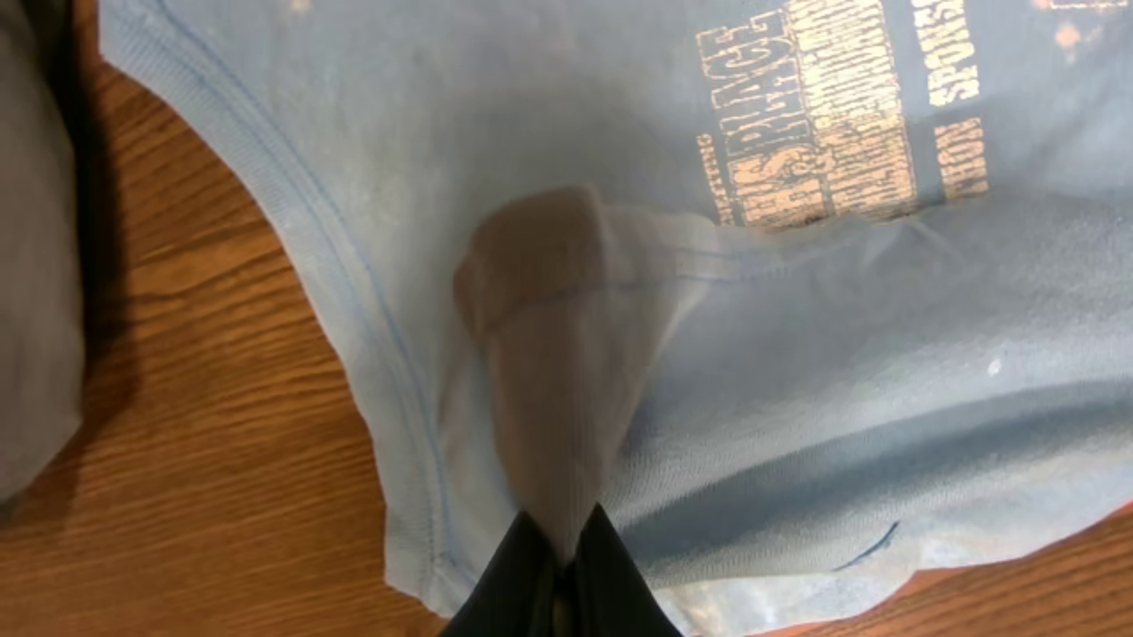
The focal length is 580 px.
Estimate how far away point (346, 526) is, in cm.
21.3
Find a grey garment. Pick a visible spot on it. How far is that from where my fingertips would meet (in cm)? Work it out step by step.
Where the fingertips would meet: pixel (563, 523), depth ≈ 9.5 cm
Grey garment: pixel (41, 299), depth ≈ 15.9 cm
Ahead = object depth - fingertip depth = 15.9 - 9.5 = 6.4 cm
Right of the fingertips ≈ -14.6 cm
Down from the fingertips ≈ -3.9 cm
Total distance = sqrt(ahead^2 + right^2 + down^2) = sqrt(6.4^2 + (-14.6)^2 + (-3.9)^2) = 16.4 cm
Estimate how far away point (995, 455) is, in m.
0.178
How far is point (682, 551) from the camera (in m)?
0.191
